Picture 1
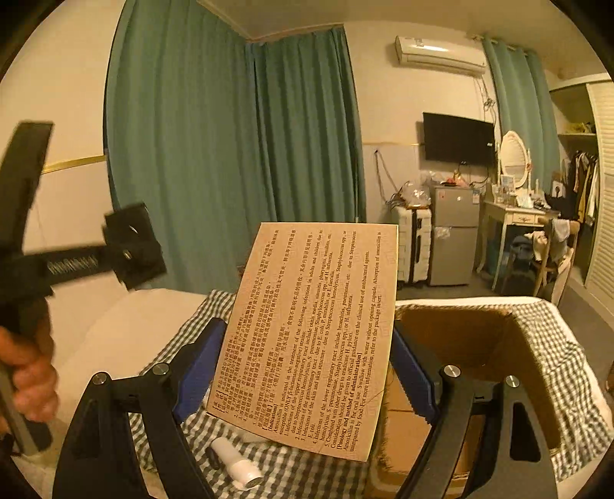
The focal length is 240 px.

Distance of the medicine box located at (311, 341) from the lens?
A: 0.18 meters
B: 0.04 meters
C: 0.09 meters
C

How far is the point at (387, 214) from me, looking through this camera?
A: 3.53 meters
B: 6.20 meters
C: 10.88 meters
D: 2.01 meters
D

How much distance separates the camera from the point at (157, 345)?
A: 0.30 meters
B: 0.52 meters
B

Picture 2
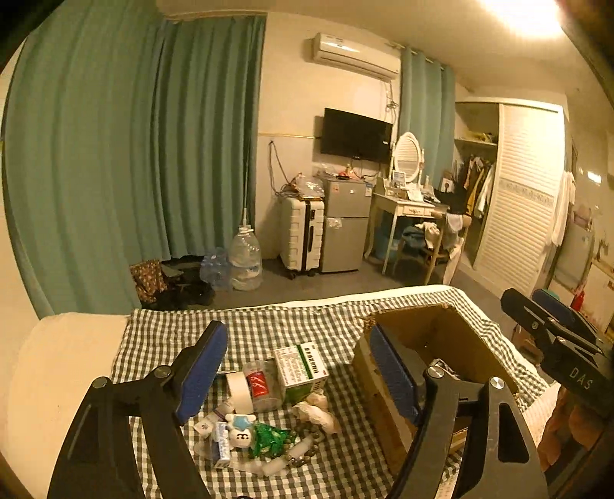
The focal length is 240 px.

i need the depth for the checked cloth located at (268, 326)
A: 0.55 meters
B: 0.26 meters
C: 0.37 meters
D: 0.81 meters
A

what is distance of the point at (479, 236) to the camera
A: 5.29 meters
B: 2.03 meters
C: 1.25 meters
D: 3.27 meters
B

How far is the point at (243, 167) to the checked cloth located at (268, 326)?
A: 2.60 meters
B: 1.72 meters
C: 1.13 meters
B

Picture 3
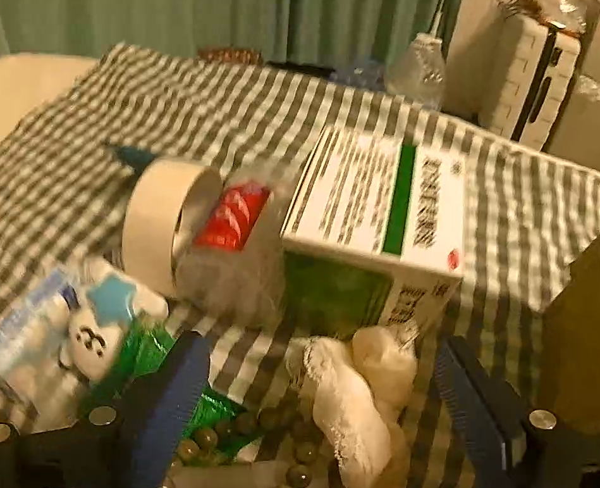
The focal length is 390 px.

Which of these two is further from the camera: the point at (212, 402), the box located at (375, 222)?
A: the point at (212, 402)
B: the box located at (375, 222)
A

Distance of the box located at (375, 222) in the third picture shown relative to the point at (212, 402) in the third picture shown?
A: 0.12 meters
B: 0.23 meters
A

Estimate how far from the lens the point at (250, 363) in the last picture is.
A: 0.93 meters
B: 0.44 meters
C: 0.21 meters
C

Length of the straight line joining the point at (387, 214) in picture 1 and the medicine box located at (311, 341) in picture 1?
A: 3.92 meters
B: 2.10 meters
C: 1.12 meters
B

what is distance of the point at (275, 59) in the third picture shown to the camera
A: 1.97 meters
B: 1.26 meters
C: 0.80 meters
A

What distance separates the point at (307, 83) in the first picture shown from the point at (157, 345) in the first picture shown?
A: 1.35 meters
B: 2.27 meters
B

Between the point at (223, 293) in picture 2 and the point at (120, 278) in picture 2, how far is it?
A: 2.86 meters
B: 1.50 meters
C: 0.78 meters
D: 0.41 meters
C

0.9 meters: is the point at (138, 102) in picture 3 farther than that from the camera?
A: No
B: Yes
A

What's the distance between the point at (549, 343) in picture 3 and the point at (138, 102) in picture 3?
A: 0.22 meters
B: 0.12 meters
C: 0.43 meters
C

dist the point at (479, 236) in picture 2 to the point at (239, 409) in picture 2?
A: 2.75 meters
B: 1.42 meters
A

